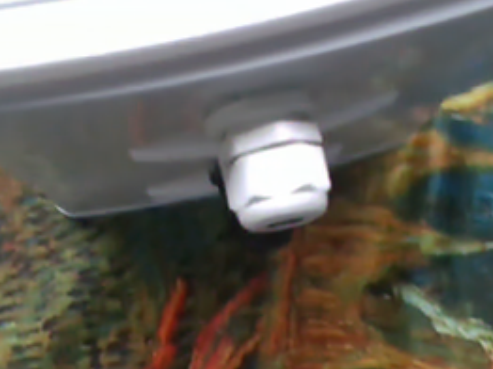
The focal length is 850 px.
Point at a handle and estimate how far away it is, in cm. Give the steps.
Position in the image: (273, 181)
Endpoints: (263, 125), (286, 228)
Apparent size = sqrt((286 - 263)^2 + (228 - 125)^2) = 106 px
Actual size ≈ 2.8 cm
Depth = focal length * actual size / apparent size = 850 * 2.8 / 106 = 22.5 cm
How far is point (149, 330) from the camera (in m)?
0.393
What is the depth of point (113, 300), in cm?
39.5
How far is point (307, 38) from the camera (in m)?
0.209
